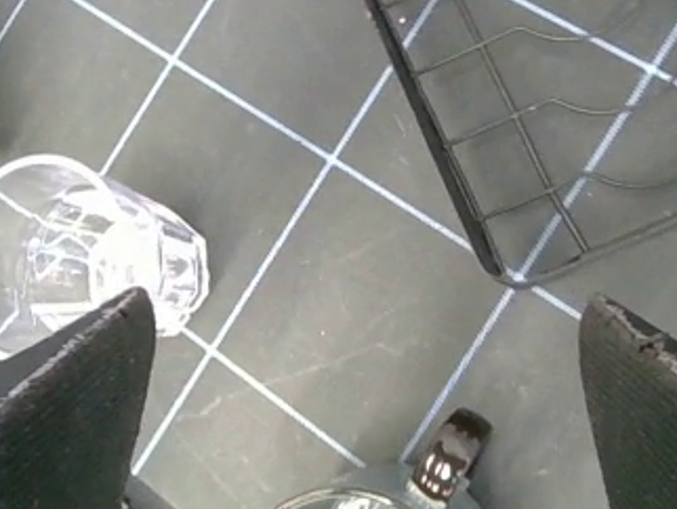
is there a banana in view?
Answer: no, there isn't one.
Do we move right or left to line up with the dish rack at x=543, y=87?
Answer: Right for the dish rack at x=543, y=87.
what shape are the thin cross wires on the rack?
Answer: they're wavy, with gentle bends along them.
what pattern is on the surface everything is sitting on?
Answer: it has a grid of pale lines crossing over a dark grey background.
